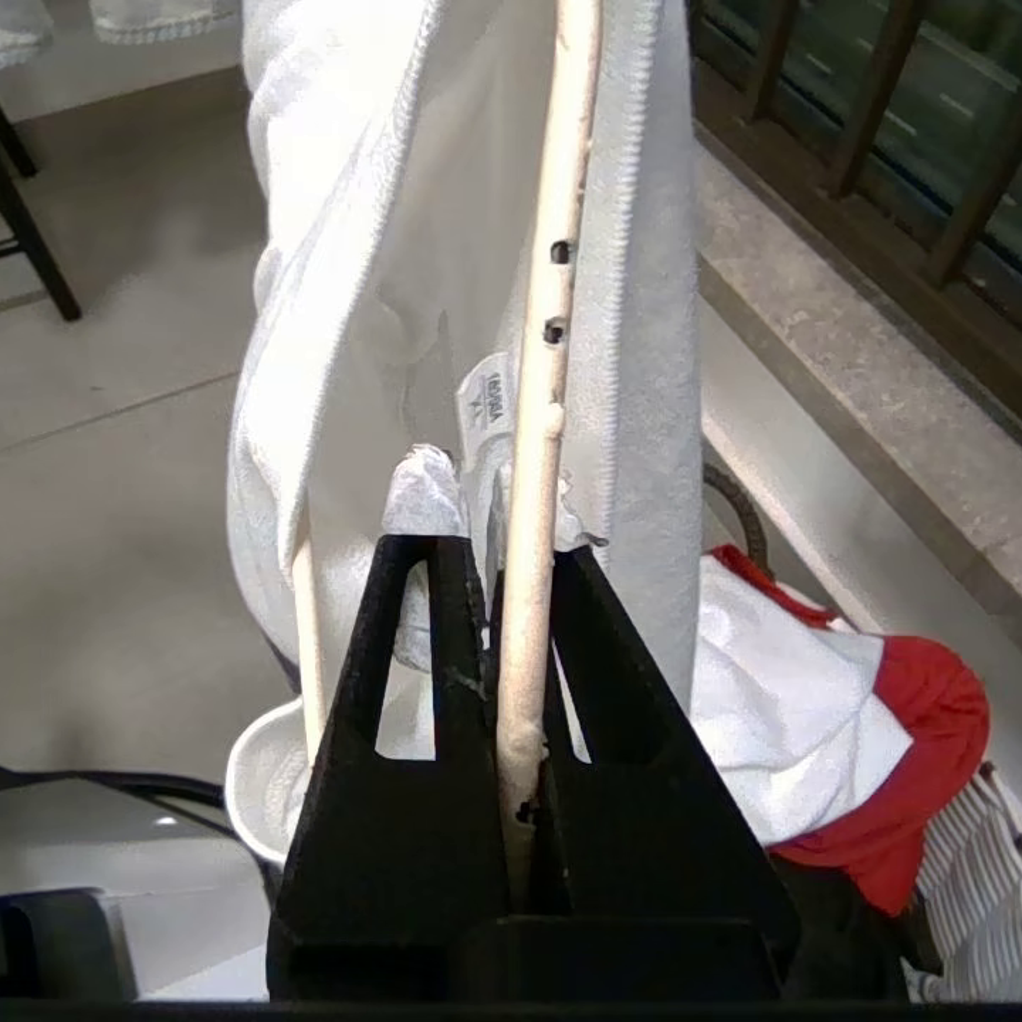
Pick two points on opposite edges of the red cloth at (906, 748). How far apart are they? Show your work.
Real size: about 13.1 cm
Opposite edges: (843, 869), (956, 656)
Apparent size = sqrt((956 - 843)^2 + (869 - 656)^2) = 241 px
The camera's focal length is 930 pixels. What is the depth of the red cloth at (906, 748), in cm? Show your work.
Depth = focal length * real size / apparent size = 930 * 13.1 / 241 = 50.6 cm
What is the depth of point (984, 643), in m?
0.69
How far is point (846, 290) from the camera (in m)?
0.81
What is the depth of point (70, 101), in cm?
151.3
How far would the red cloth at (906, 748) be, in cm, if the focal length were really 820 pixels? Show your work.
Depth = focal length * real size / apparent size = 820 * 13.1 / 241 = 44.6 cm
